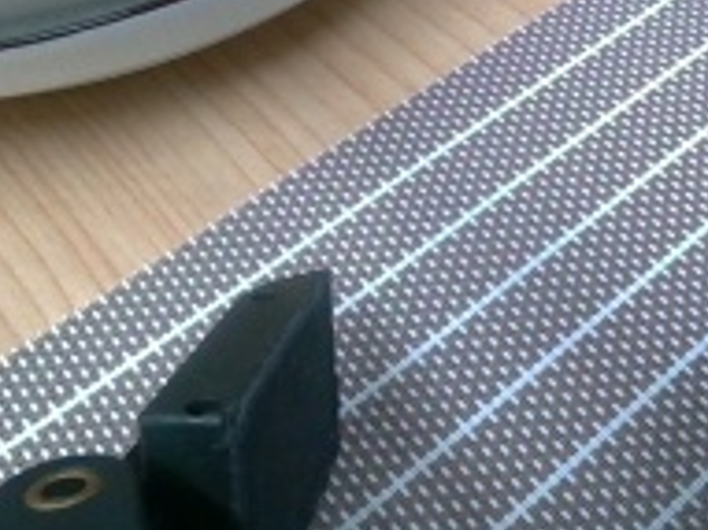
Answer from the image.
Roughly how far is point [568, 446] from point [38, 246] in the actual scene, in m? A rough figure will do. 0.08 metres
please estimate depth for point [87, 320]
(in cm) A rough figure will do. 12 centimetres
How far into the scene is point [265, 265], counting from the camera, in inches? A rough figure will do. 5 inches
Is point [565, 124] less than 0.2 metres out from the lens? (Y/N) Y
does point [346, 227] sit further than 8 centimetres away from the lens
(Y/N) Y
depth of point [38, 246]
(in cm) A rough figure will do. 13 centimetres
